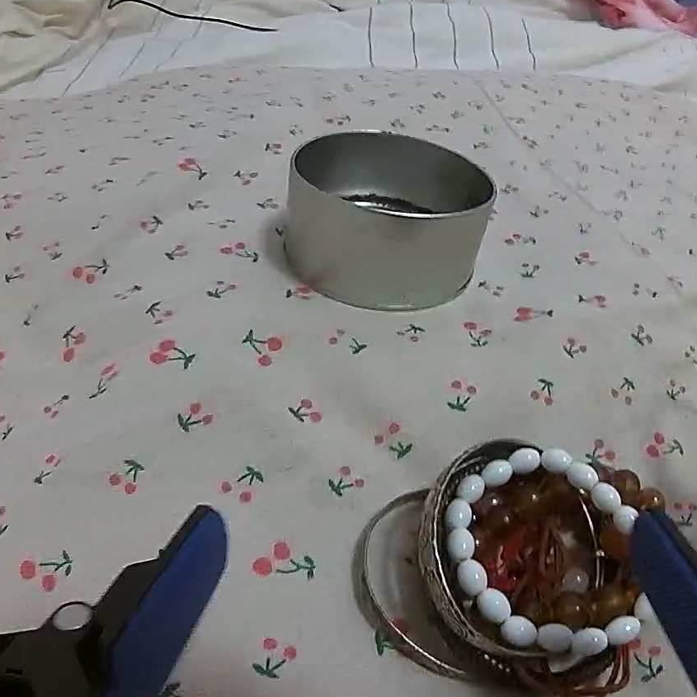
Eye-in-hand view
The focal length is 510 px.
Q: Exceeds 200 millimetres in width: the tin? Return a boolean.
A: false
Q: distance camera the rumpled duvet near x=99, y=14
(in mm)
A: 476 millimetres
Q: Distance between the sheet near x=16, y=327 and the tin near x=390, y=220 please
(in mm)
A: 181 millimetres
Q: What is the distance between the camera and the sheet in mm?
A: 179 millimetres
